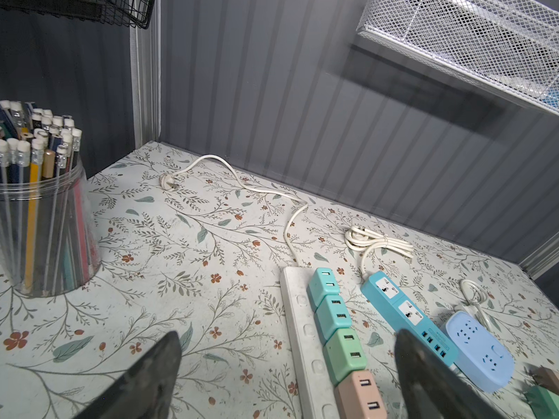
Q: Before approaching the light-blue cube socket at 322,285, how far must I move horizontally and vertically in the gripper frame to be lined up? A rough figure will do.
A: right: 5 cm; down: 14 cm
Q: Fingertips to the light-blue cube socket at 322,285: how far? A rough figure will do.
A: 23 cm
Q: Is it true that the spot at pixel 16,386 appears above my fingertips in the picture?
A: no
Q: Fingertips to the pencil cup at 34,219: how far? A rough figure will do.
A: 28 cm
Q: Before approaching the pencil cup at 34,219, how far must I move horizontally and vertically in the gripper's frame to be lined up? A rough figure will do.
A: left: 24 cm; down: 2 cm
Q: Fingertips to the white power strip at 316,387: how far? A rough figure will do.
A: 22 cm
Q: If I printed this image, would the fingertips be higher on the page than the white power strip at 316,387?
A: yes
